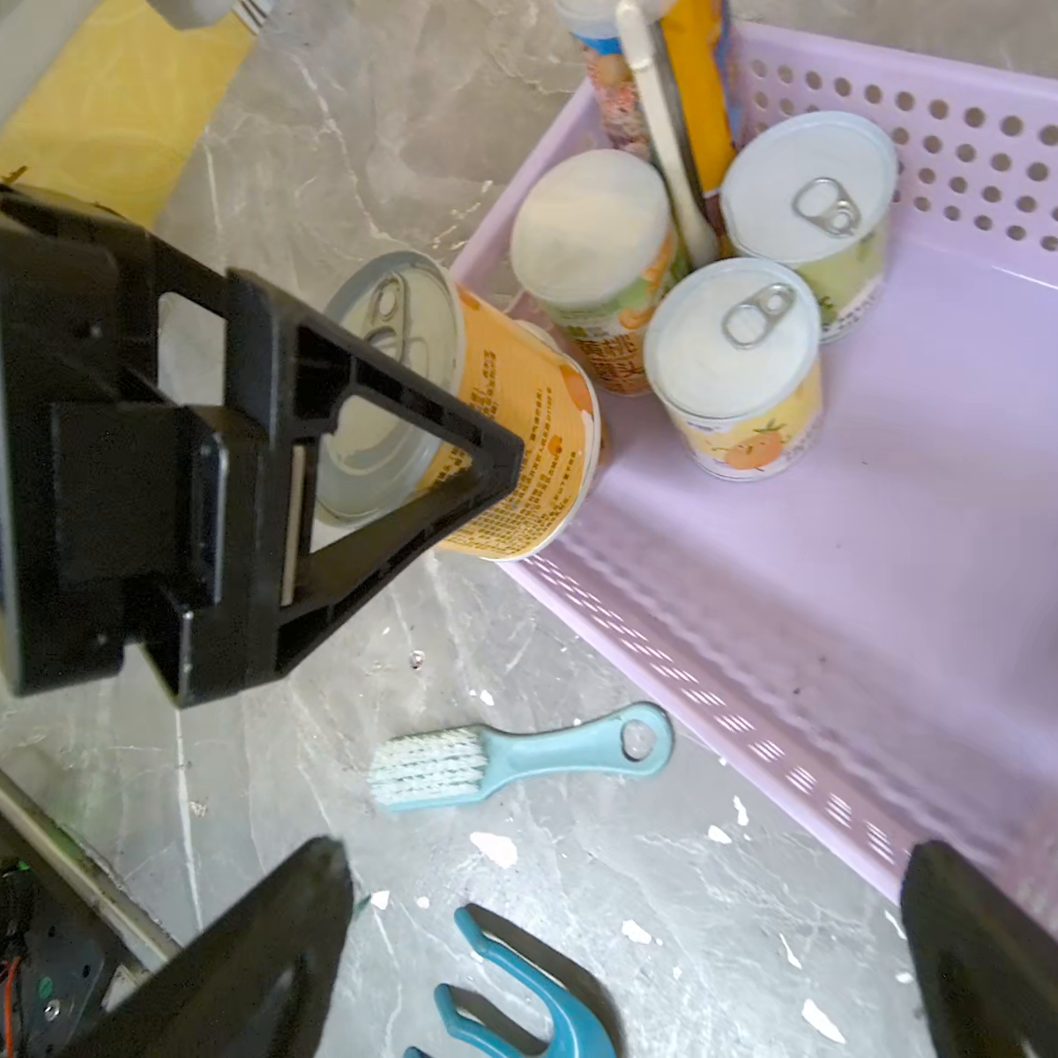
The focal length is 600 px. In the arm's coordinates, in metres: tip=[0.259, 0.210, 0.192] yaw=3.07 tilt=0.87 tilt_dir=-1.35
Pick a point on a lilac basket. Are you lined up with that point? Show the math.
Lilac basket: pixel (1011, 633)
Spot straight below the gripper: (754, 809)
Offset right in the picture ≈ 0.110 m
Offset up in the picture ≈ 0.065 m
Picture right, in the arm's axes = (cos(yaw), sin(yaw)) = (cos(3.07), sin(3.07)) = (-0.997, 0.072)
Picture up, in the arm's axes = (-sin(yaw), cos(yaw)) = (-0.072, -0.997)
Move = offset right × picture right + offset up × picture up = 0.110 × (-0.997, 0.072) + 0.065 × (-0.072, -0.997) = (-0.114, -0.057) m
New position = tip + move = (0.259, 0.210) + (-0.114, -0.057) = (0.145, 0.153) m
Length of the move = √((-0.114)² + (-0.057)²) = 0.127 m
Lined up (within 0.02 m)? 0.127 ≥ 0.02, so no
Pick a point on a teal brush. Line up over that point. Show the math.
Teal brush: pixel (435, 769)
Spot straight below the gripper: (754, 809)
Offset right in the picture ≈ -0.153 m
Offset up in the picture ≈ 0.015 m
Picture right, in the arm's axes = (cos(yaw), sin(yaw)) = (cos(3.07), sin(3.07)) = (-0.997, 0.072)
Picture up, in the arm's axes = (-sin(yaw), cos(yaw)) = (-0.072, -0.997)
Move = offset right × picture right + offset up × picture up = -0.153 × (-0.997, 0.072) + 0.015 × (-0.072, -0.997) = (0.151, -0.026) m
New position = tip + move = (0.259, 0.210) + (0.151, -0.026) = (0.410, 0.184) m
Length of the move = √(0.151² + (-0.026)²) = 0.153 m
Lined up before the move (within 0.02 m)? 0.153 ≥ 0.02, so no
